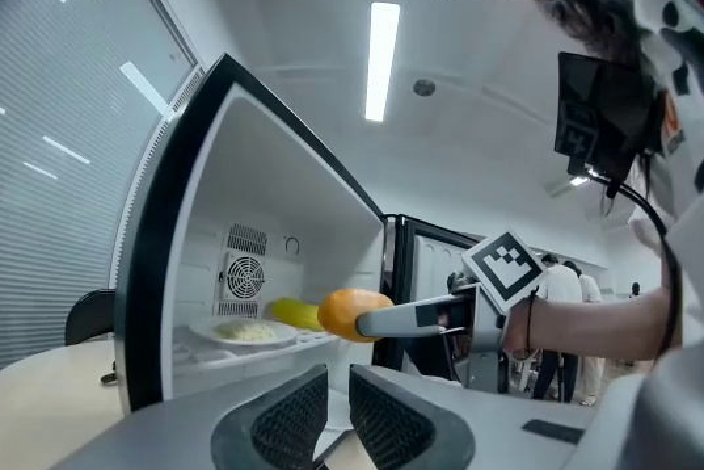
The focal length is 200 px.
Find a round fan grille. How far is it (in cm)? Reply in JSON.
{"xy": [247, 278], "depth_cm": 35.8}
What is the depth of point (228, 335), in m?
0.21
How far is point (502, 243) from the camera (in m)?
0.16
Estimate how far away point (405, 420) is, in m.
0.06
